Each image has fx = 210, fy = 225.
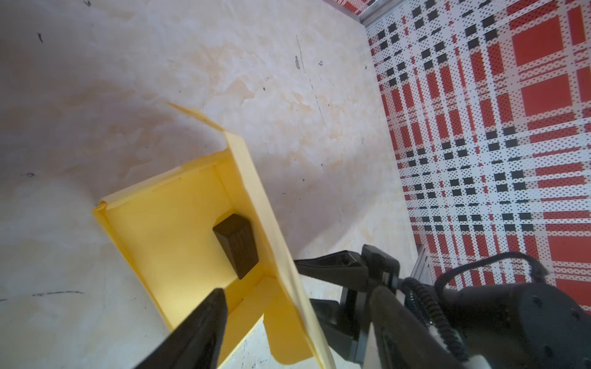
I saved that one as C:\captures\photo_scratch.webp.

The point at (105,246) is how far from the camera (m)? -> 0.162 meters
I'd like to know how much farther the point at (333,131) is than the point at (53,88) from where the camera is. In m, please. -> 0.266 meters
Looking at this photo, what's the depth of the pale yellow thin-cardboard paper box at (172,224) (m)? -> 0.195 meters
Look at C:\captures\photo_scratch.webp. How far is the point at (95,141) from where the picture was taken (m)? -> 0.166 meters
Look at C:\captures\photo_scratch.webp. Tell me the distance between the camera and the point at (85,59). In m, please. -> 0.168 meters
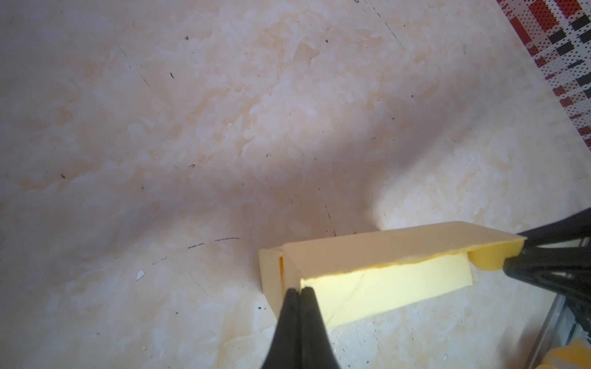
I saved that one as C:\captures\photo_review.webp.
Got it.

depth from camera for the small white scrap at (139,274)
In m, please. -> 0.181 meters
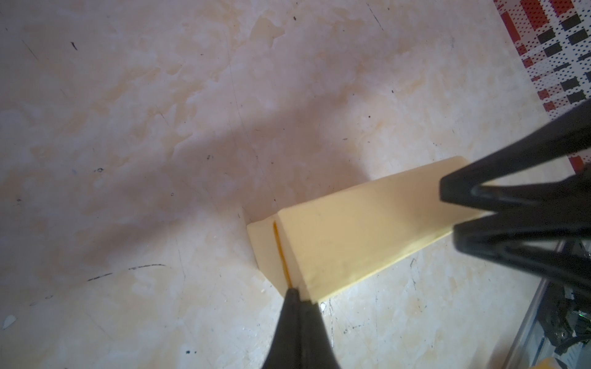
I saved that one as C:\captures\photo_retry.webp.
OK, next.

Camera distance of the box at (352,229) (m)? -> 0.099 meters
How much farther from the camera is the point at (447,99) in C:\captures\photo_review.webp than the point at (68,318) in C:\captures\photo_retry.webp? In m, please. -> 0.207 meters
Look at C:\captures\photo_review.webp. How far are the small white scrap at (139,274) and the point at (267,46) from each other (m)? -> 0.268 meters
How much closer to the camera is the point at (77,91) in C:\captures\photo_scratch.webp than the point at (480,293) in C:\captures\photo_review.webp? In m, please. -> 0.128 meters
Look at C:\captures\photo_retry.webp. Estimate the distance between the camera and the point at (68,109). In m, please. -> 0.157 meters
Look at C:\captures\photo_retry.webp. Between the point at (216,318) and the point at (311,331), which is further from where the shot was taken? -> the point at (216,318)
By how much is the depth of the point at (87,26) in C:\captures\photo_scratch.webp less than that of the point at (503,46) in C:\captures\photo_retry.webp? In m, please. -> 0.244 meters
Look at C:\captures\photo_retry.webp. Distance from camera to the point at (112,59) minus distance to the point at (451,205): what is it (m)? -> 0.052 meters
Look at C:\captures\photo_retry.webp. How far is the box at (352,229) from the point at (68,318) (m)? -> 0.198 meters
